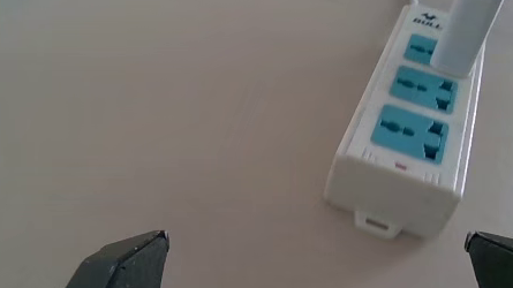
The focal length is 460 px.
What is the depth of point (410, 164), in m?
0.201
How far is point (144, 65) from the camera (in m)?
0.286
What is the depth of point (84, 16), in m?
0.314
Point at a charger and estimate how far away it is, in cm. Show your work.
Location: (400, 164)
Opposite edges: (355, 110), (472, 131)
Apparent span = sqrt((472 - 355)**2 + (131 - 110)**2) = 119 px
Physical span ~ 5.7 cm
Depth = focal length * physical span / apparent span = 460 * 5.7 / 119 = 22.0 cm
